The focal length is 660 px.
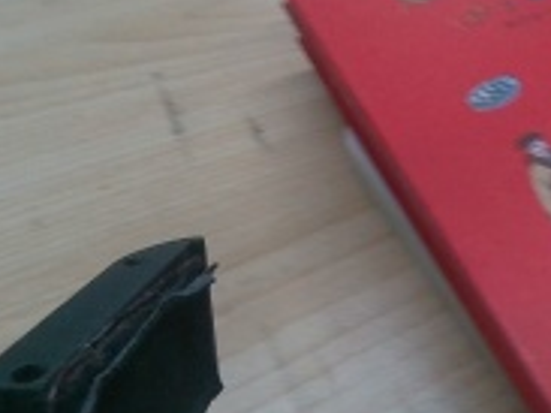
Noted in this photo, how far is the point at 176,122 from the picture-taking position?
20.8 cm

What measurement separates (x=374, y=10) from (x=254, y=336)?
3.61 inches

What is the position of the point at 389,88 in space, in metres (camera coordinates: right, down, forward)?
(0.028, -0.029, 0.160)

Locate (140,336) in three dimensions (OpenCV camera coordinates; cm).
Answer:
(-1.5, 1.4, 7.7)

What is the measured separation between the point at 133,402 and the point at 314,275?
0.096m

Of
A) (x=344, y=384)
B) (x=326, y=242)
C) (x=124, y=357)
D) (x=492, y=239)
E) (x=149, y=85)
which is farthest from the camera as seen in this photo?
(x=149, y=85)

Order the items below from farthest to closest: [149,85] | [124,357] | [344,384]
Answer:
[149,85] > [344,384] > [124,357]

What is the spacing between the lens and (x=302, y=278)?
169 mm

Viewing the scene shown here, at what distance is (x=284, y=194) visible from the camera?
18.7cm

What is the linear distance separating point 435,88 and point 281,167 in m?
0.054

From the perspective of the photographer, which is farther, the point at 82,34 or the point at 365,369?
the point at 82,34

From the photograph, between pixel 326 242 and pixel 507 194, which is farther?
pixel 326 242

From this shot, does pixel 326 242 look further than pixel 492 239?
Yes

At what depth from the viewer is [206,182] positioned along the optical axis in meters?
0.193

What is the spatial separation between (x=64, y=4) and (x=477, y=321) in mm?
190

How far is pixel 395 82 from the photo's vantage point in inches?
6.33

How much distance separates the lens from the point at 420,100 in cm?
15.6

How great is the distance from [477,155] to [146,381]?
94 mm

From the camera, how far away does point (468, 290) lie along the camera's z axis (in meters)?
0.127

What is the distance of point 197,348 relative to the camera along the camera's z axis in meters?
0.090

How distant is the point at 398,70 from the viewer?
16.3 cm

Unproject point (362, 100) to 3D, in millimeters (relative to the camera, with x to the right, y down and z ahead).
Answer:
(21, -26, 159)
